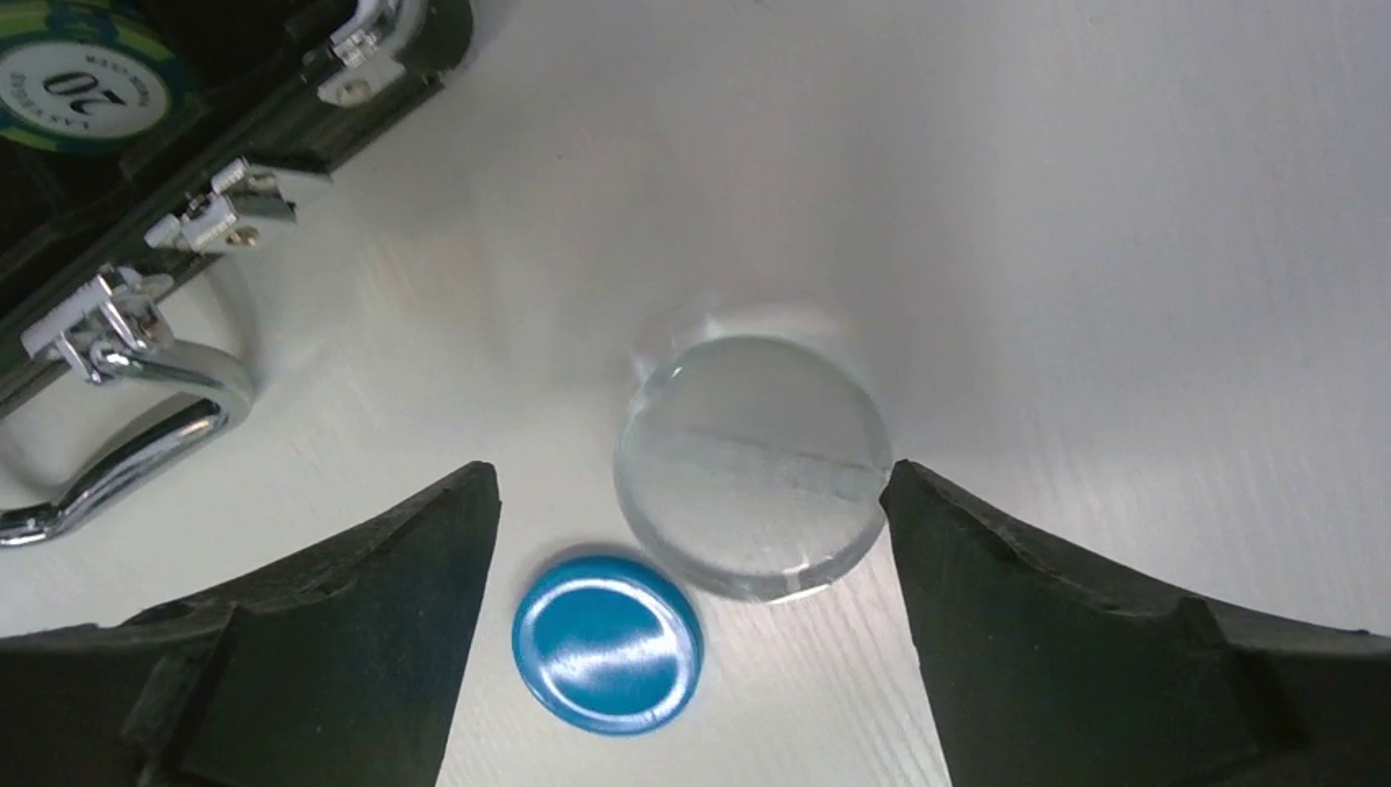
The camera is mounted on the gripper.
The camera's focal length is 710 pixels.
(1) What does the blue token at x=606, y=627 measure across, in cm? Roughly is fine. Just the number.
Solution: 5
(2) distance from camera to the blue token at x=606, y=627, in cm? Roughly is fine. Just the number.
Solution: 18
